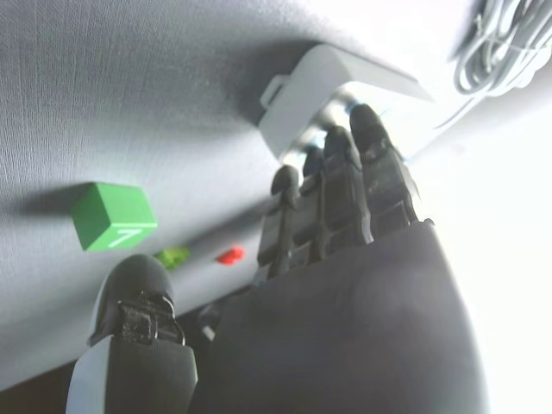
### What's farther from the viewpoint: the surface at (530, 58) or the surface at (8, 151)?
surface at (530, 58)

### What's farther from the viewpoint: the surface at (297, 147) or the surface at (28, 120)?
surface at (297, 147)

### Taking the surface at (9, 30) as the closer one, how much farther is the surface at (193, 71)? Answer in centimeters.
4.6

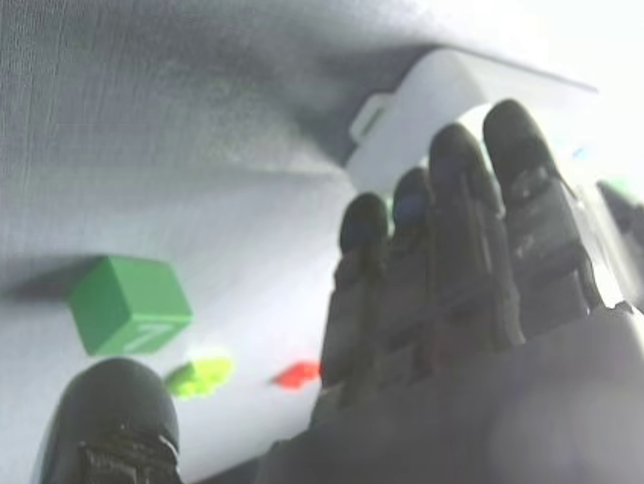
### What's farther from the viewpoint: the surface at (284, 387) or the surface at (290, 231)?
surface at (284, 387)

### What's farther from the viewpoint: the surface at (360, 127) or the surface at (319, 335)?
surface at (319, 335)

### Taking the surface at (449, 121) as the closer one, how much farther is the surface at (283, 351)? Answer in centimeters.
21.9

